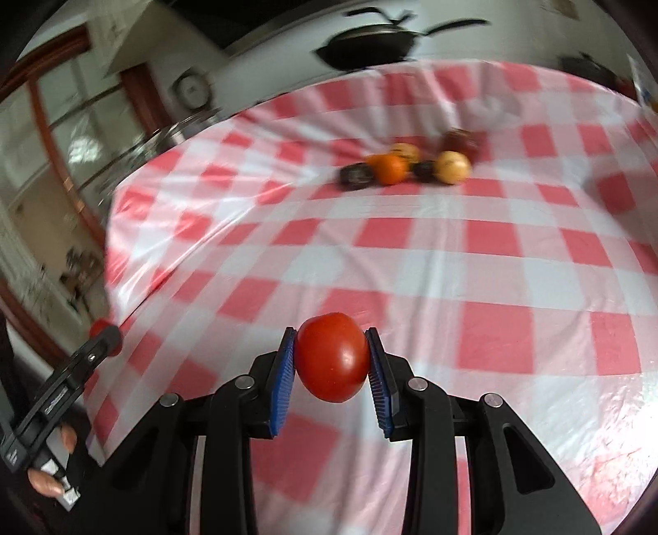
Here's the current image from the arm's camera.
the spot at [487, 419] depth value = 5.4 cm
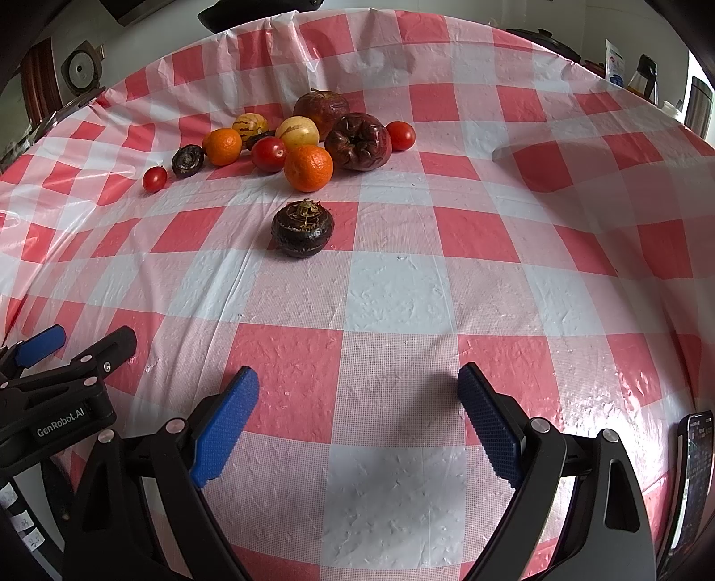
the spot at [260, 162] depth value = 22.6 cm
